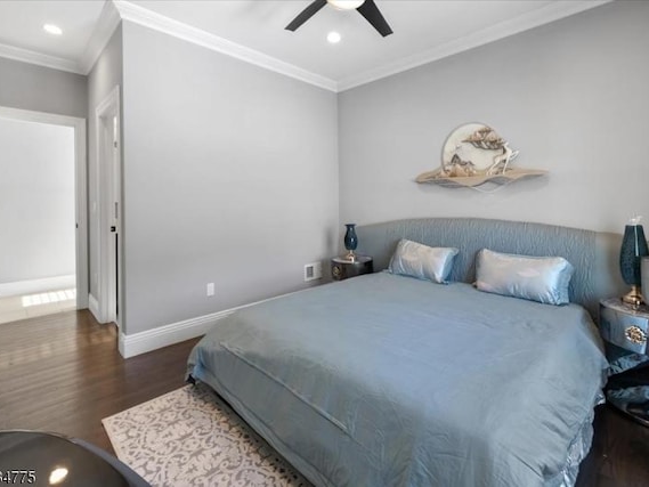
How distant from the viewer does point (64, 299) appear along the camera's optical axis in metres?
4.59

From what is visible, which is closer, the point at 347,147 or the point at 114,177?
the point at 114,177

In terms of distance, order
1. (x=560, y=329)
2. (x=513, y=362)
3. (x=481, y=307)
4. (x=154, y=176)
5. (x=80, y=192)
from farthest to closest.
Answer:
(x=80, y=192)
(x=154, y=176)
(x=481, y=307)
(x=560, y=329)
(x=513, y=362)

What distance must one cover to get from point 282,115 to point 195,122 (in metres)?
1.04

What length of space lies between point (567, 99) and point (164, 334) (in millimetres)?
3846

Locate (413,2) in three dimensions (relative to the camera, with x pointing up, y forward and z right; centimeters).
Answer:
(184, 255, 69)

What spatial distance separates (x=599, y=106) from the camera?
242 centimetres

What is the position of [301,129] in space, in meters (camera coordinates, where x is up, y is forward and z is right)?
(1.35, 4.01, -0.26)

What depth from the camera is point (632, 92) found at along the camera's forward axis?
2276 millimetres

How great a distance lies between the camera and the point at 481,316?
2.04 meters

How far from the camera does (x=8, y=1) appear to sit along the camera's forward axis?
2.64 meters

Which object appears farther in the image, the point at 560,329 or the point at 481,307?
the point at 481,307

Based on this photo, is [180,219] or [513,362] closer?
[513,362]

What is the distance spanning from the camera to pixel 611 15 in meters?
2.34

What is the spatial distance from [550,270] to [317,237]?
2600 mm

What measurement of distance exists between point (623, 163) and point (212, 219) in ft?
11.0

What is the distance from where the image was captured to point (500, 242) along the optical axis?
2875 millimetres

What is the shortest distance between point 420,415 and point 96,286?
3.96 metres

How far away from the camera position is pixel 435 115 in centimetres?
338

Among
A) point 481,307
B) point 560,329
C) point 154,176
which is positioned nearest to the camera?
point 560,329

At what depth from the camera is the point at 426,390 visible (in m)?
1.24

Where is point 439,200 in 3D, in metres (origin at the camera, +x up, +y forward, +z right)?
(0.45, 3.41, 1.19)

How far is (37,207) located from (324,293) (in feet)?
16.7
